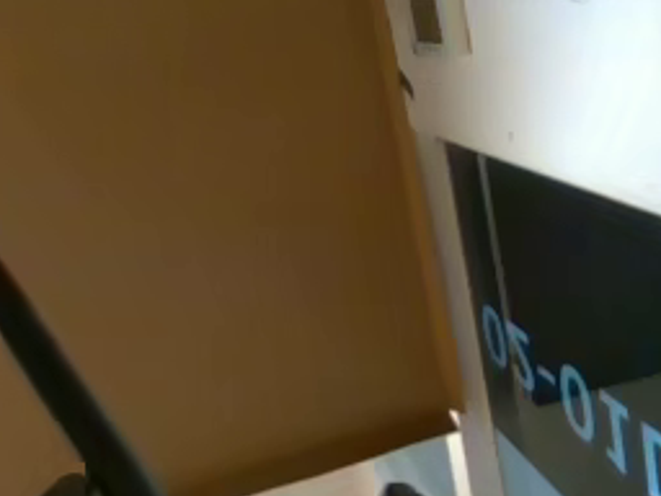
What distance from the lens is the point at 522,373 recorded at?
3.442 feet

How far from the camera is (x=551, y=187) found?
0.824m

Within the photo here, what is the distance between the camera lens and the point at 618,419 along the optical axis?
845 millimetres

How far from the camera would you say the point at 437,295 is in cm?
112.6

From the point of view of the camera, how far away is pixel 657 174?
618 millimetres

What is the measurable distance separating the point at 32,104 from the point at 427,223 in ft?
1.672

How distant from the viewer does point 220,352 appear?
105.0 centimetres

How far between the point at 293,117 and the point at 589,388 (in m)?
0.449

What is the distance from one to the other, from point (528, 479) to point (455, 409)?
5.02 inches

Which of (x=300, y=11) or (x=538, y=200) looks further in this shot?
(x=300, y=11)

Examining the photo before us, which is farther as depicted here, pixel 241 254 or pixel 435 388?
pixel 435 388

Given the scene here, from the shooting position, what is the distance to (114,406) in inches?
40.36

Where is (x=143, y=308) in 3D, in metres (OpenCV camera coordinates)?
(-0.229, 0.073, 1.008)

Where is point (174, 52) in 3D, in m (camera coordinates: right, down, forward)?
(-0.183, -0.227, 0.957)

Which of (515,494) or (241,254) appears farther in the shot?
(515,494)

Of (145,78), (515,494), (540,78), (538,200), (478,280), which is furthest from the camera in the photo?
(515,494)

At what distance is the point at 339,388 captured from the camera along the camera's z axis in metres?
1.114

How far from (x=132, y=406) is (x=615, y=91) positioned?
2.234 feet

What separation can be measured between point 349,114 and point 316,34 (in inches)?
4.13

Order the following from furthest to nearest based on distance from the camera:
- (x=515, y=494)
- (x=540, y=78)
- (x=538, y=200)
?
(x=515, y=494), (x=538, y=200), (x=540, y=78)

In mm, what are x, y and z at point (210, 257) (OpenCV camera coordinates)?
(-149, 11, 1018)

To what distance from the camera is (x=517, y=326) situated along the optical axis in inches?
40.07

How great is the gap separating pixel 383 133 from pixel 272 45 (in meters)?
0.177
